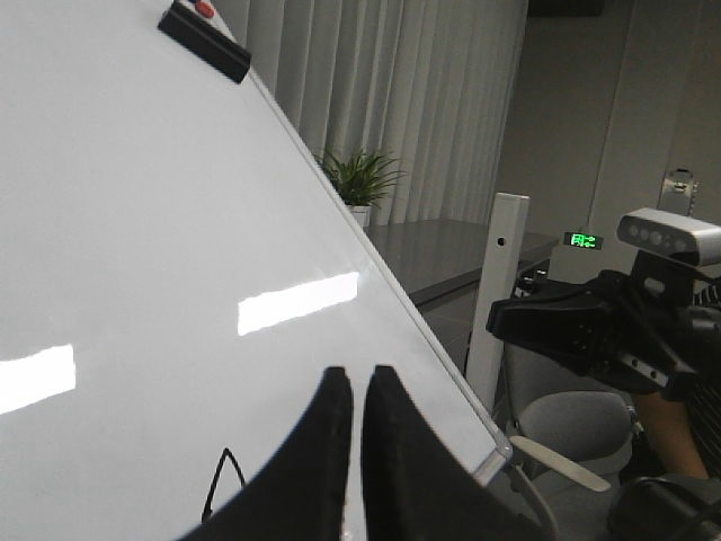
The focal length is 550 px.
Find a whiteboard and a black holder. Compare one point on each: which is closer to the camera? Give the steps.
Whiteboard: at (136, 225), depth ≈ 47.2 cm
Black holder: at (204, 38), depth ≈ 71.1 cm
Compare the depths: 47.2 < 71.1
Closer: whiteboard
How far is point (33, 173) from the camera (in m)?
0.434
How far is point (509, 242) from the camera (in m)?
0.670
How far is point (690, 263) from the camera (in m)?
0.364
